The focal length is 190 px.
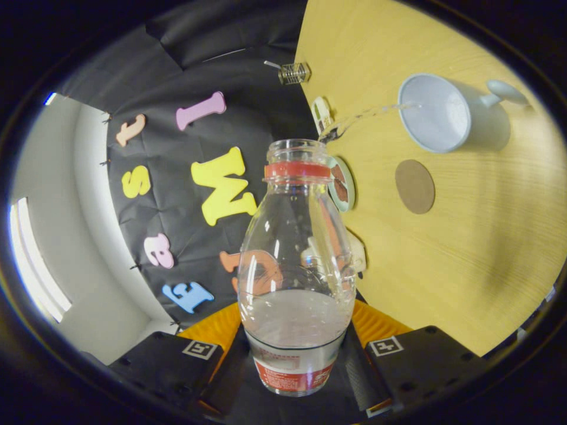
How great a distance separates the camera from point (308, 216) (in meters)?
0.080

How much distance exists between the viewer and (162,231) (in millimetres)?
960

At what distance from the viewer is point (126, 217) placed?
3.220 feet

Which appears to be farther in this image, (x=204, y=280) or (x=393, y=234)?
(x=204, y=280)

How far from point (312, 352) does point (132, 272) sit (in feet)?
5.582

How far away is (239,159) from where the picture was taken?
0.818 meters

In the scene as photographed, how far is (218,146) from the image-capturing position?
815mm

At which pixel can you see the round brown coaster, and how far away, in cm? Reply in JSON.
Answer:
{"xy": [415, 186], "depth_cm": 23.5}

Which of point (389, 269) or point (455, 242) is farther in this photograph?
point (389, 269)

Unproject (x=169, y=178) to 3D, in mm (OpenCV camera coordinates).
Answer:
(-601, -210, 885)

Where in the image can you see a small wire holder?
(295, 73)

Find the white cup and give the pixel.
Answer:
(438, 113)

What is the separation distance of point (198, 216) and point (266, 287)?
36.67 inches

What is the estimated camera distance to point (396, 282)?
1.148 feet

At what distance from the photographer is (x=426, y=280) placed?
0.766 ft

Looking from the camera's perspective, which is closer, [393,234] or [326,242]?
[326,242]

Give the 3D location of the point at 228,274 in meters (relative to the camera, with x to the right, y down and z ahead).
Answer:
(-0.301, 0.380, 0.962)

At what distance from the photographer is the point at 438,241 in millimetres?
200

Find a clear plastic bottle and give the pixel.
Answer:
(295, 260)

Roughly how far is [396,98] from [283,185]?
260mm

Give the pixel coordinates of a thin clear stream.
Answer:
[364,114]

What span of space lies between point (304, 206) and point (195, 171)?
36.29 inches

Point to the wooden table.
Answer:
(476,236)
